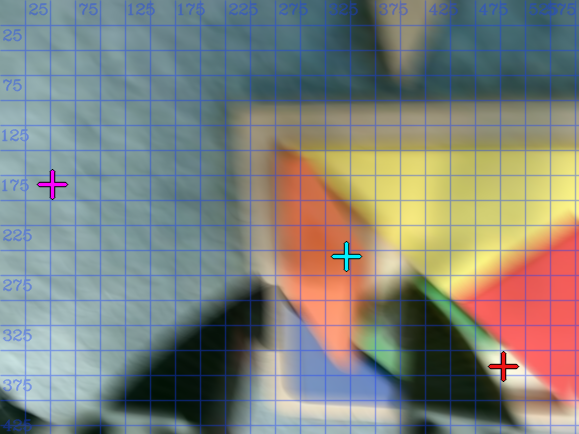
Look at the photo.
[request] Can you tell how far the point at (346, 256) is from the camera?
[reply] Looks like 110 mm.
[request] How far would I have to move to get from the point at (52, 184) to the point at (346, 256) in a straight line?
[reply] ~96 mm
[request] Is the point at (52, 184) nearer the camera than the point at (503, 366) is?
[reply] yep
